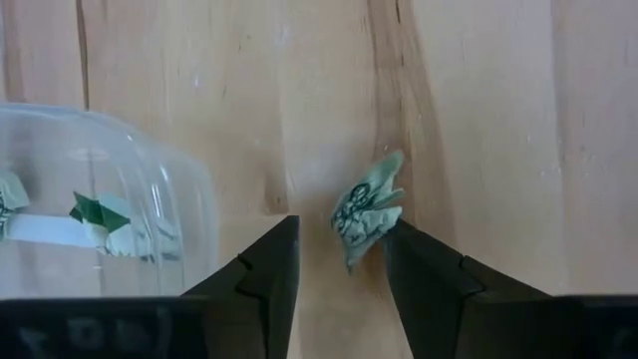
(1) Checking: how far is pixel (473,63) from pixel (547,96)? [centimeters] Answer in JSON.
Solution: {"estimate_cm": 2.5}
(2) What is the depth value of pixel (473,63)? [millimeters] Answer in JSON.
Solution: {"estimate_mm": 104}
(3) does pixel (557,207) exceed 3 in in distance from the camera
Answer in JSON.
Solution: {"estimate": true}
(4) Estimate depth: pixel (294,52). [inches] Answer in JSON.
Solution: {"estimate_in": 4.6}
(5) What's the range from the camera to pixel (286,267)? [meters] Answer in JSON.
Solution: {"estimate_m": 0.079}
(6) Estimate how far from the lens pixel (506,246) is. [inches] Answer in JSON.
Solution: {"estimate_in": 4.1}
